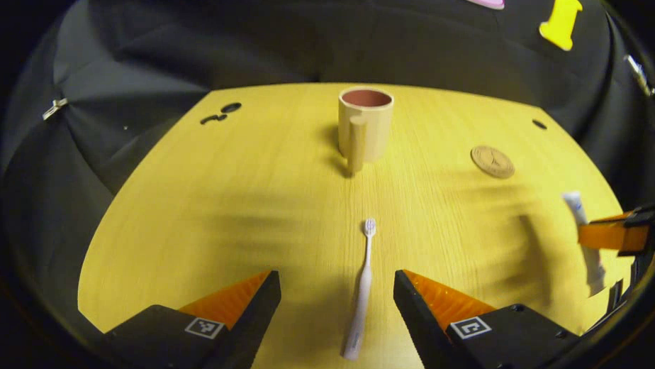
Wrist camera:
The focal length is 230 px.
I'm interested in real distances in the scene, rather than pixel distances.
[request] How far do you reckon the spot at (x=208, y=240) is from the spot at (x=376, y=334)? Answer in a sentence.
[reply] The spot at (x=208, y=240) and the spot at (x=376, y=334) sit about 0.225 m from each other.
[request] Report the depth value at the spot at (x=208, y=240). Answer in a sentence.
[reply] The spot at (x=208, y=240) has a depth from the camera of 0.248 m.
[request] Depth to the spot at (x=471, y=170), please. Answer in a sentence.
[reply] The spot at (x=471, y=170) has a depth from the camera of 0.312 m.
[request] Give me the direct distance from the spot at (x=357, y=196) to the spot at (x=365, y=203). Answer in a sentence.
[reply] The actual distance between the spot at (x=357, y=196) and the spot at (x=365, y=203) is close to 0.016 m.
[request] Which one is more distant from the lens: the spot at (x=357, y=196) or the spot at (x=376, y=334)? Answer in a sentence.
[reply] Comparing the spot at (x=376, y=334) and the spot at (x=357, y=196), the more distant object is the spot at (x=357, y=196).
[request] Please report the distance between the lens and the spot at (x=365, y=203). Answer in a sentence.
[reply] The spot at (x=365, y=203) appears at a camera distance of 0.282 m.
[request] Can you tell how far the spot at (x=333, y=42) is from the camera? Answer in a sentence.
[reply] Judging by eye, the spot at (x=333, y=42) is 0.405 m from the camera.
